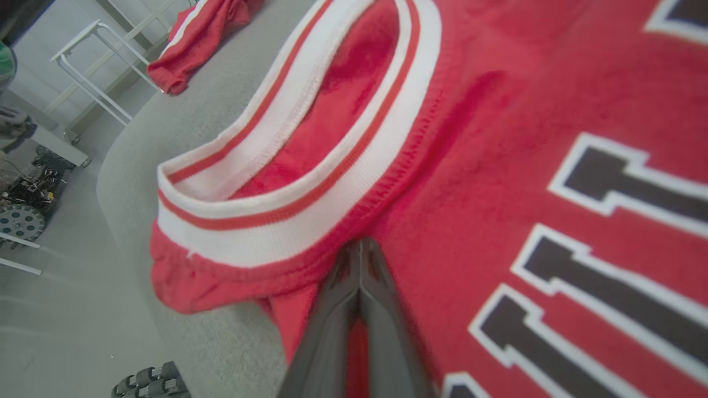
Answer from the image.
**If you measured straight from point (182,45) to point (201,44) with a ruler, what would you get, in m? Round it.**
0.02 meters

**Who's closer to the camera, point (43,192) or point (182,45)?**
Point (182,45)

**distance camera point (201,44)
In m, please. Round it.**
0.31 meters

